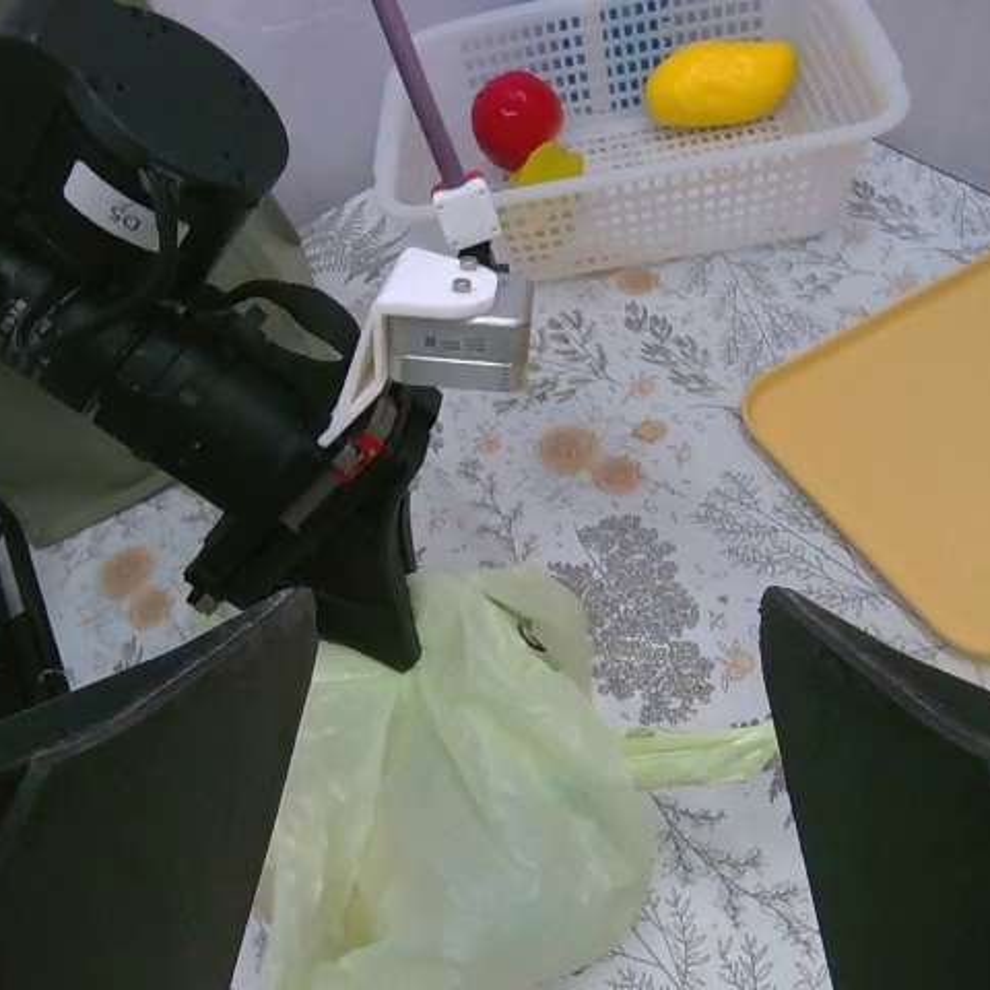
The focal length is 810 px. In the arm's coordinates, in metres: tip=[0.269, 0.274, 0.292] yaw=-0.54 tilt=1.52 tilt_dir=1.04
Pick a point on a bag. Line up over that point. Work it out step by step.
Bag: pixel (463, 844)
Spot straight below the gripper: (635, 859)
Offset right in the image ≈ -0.058 m
Offset up in the image ≈ 0.001 m
Image right, in the arm's axes = (cos(yaw), sin(yaw)) = (cos(-0.54), sin(-0.54)) = (0.858, -0.514)
Image up, in the arm's axes = (-sin(yaw), cos(yaw)) = (0.514, 0.858)
Move = offset right * image right + offset up * image up = -0.058 * (0.858, -0.514) + 0.001 * (0.514, 0.858) = (-0.049, 0.031) m
Target = tip + move = (0.269, 0.274) + (-0.049, 0.031) = (0.220, 0.305) m
Length of the move = sqrt((-0.049)^2 + 0.031^2) = 0.058 m
Lined up already (within 0.02 m)? 0.058 >= 0.02, so no
